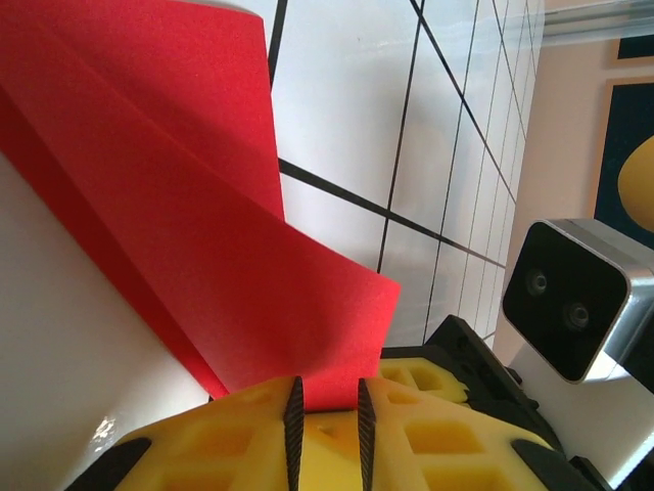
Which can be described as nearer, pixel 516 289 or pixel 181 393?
pixel 181 393

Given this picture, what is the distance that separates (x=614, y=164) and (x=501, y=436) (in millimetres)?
741

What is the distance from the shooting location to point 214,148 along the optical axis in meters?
0.099

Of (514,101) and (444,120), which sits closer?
(444,120)

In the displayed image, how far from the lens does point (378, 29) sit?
0.538ft

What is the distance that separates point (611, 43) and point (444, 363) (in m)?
0.760

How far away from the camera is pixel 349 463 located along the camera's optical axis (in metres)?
0.106

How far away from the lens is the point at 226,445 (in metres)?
0.071

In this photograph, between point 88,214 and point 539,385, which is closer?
point 88,214

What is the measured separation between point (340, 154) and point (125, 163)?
0.293 ft

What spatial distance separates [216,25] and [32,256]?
0.208 ft

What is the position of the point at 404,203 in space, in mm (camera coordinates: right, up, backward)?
(42, 24, -215)

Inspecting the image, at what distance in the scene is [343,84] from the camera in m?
0.147

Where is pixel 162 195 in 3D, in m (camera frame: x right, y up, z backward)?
(-0.034, 0.011, -0.083)

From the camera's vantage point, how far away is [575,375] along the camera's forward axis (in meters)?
0.123

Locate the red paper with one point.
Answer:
(205, 226)

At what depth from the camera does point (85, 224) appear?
75mm

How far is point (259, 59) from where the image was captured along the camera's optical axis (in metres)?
0.105
